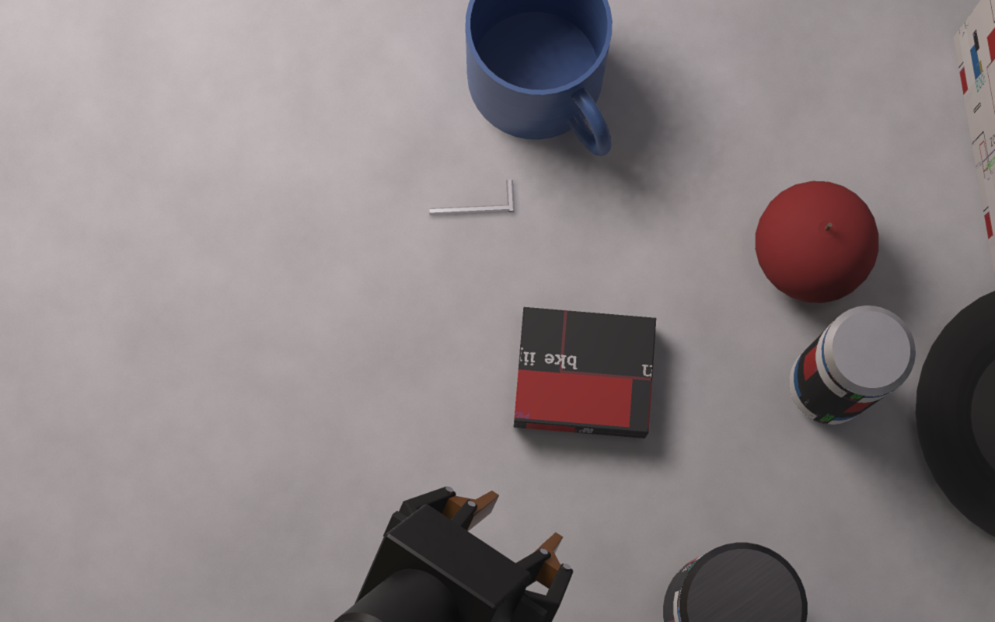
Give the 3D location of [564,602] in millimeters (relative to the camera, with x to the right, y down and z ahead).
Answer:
(43, 184, 1161)

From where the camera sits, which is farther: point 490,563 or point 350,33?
point 350,33

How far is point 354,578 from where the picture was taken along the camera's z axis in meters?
1.163

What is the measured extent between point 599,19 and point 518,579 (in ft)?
1.313

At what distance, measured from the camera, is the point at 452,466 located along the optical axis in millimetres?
1177

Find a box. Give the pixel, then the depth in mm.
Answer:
(584, 372), 1160 mm

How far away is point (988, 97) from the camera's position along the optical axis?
3.843 feet

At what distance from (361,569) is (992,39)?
519mm

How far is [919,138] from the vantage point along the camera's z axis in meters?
1.220

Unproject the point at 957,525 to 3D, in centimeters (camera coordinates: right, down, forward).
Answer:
(29.3, 13.7, 117.1)

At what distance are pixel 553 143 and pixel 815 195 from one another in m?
0.182

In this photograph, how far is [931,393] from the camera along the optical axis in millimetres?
1174

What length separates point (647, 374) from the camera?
116.0 cm

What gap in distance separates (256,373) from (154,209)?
5.11 inches

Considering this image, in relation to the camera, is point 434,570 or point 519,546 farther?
point 519,546

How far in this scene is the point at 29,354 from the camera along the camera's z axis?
1.189m

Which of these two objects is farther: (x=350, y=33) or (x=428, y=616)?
(x=350, y=33)

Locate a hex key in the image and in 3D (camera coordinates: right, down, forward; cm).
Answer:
[480,208], at (-1.1, -6.7, 120.5)

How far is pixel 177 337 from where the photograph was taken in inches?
46.93
